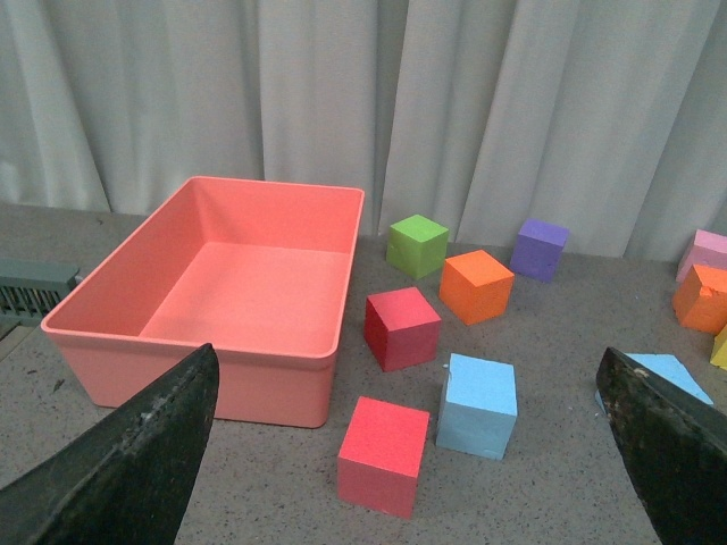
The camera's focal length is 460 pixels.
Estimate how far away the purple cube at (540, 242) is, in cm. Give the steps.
Real size ≈ 8.2 cm
Opposite edges: (530, 276), (546, 223)
Size in the image = √((546 - 530)² + (276 - 223)²) = 55 px
Distance = focal length · real size / size in the image = 460 · 8.2 / 55 = 68.6 cm
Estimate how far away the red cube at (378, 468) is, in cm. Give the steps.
Real size ≈ 8.2 cm
Opposite edges: (369, 507), (393, 404)
Size in the image = √((393 - 369)² + (507 - 404)²) = 106 px
Distance = focal length · real size / size in the image = 460 · 8.2 / 106 = 35.6 cm
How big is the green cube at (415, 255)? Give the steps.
Real size ≈ 9.3 cm
Opposite edges: (413, 277), (420, 216)
Size in the image = √((420 - 413)² + (277 - 216)²) = 61 px
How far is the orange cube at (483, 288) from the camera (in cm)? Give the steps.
Real size ≈ 8.5 cm
Opposite edges: (441, 280), (509, 294)
Size in the image = √((509 - 441)² + (294 - 280)²) = 69 px
Distance = focal length · real size / size in the image = 460 · 8.5 / 69 = 56.7 cm
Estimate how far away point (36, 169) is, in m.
0.760
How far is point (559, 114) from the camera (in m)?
0.627
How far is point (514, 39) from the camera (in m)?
0.557
